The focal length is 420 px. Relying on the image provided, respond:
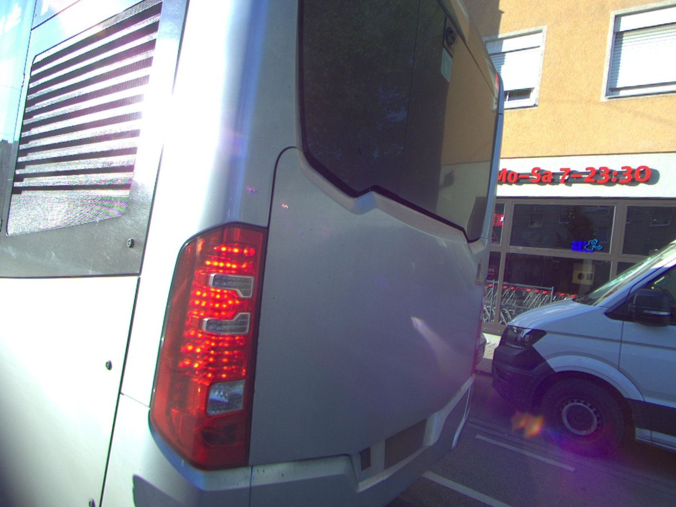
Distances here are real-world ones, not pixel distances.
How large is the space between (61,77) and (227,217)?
136 cm

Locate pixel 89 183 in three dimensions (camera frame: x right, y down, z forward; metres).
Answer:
(-0.94, -0.25, 1.57)

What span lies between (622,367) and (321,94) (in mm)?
4001

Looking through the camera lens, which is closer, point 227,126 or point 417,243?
point 227,126

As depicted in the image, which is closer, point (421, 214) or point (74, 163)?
point (74, 163)

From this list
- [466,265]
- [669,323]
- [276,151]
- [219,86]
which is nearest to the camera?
[276,151]

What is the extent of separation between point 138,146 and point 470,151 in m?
1.73

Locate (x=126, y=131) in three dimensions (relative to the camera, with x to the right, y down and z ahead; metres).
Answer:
(-0.75, -0.42, 1.49)

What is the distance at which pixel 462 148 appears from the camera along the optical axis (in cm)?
227

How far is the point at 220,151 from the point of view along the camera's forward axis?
117 cm

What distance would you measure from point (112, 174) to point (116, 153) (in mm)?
81

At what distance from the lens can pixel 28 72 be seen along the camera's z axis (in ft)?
6.50

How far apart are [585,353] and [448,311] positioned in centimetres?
266

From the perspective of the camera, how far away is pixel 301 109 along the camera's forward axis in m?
1.19

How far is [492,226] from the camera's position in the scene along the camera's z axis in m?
2.90

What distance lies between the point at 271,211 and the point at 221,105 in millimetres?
470

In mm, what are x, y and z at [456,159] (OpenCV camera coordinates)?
(622, -472, 2195)

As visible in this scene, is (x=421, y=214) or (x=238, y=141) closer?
(x=238, y=141)

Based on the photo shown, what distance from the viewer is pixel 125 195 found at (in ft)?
5.09

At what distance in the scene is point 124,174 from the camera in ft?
4.67

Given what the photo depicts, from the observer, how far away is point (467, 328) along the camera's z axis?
2541 mm

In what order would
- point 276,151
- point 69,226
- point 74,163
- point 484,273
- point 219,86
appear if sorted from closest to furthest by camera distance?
1. point 276,151
2. point 219,86
3. point 69,226
4. point 74,163
5. point 484,273

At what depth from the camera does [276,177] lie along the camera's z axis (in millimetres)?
1137
